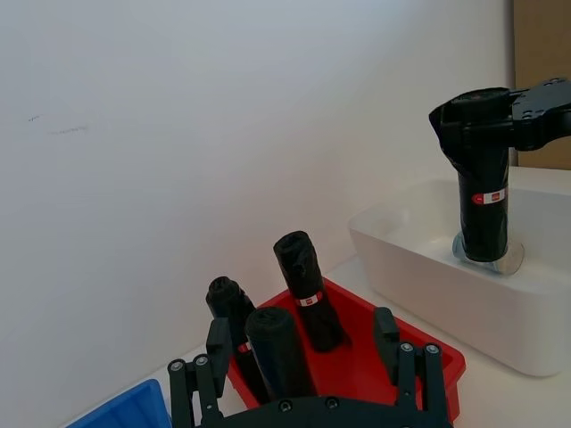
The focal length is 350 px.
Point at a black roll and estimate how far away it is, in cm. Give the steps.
Pixel: (294, 250)
Endpoints: (294, 297), (324, 286)
Size in pixels = √((324 − 294)² + (297 − 286)²) = 32 px
Actual size ≈ 3.8 cm
Depth = focal length × actual size ÷ size in pixels = 350 × 3.8 ÷ 32 = 41.6 cm
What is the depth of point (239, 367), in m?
0.381
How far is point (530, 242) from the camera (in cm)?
48.0
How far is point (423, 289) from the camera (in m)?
0.420
